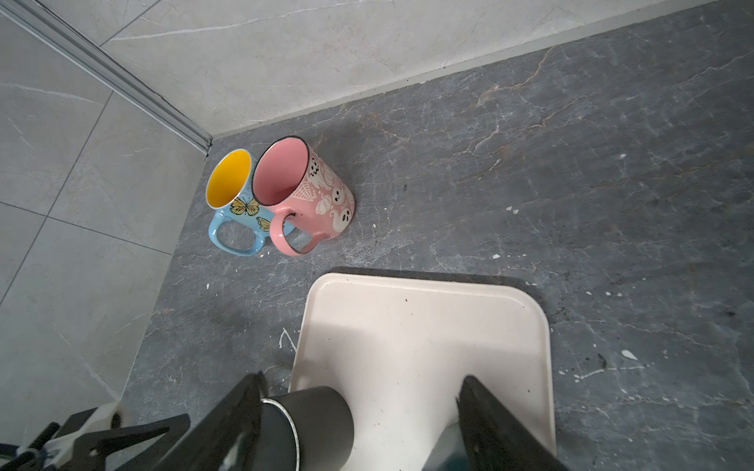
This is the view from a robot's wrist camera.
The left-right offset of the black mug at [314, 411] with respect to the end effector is 4.1 centimetres to the left.
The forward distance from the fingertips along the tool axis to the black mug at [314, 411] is 9.3 centimetres.
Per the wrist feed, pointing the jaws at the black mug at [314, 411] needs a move down.
